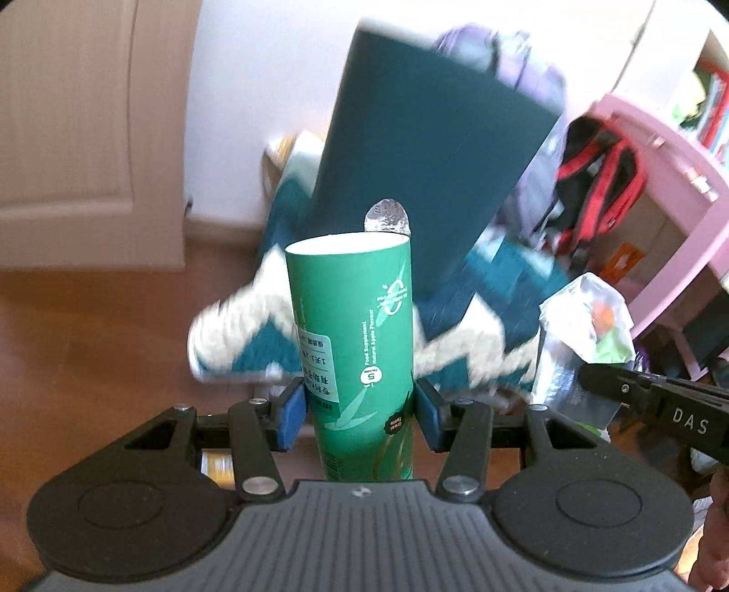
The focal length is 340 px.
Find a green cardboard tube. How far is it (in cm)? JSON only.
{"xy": [353, 337], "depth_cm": 10.1}
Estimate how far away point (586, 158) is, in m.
0.61
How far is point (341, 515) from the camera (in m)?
0.05
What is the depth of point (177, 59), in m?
0.44
